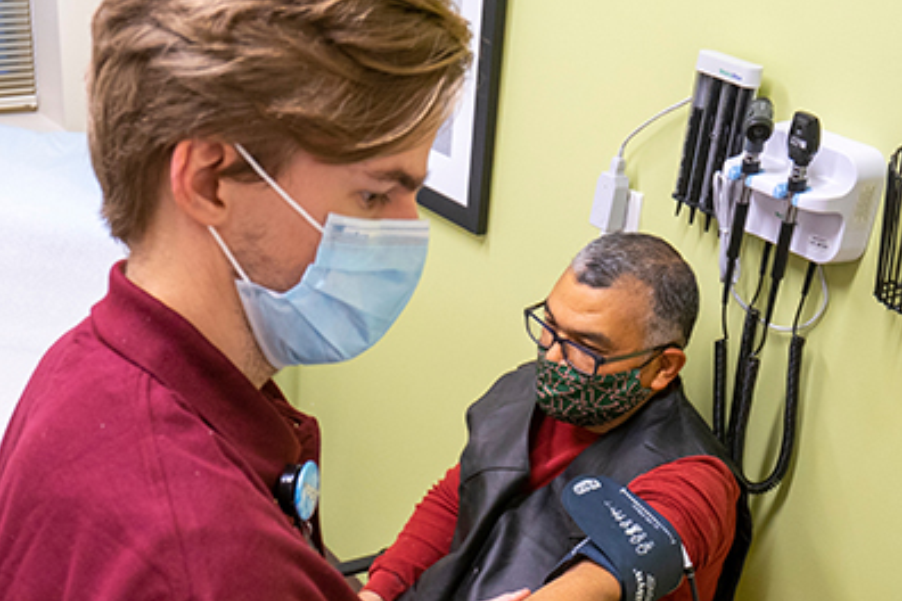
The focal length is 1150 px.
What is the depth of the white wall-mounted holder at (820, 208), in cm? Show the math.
Opposite edges: (716, 192), (883, 192)
Physical size ≈ 20.5 cm
Size in the image = 883 − 716 = 167 px
Depth = focal length × physical size / size in the image = 1150 × 20.5 / 167 = 141.2 cm
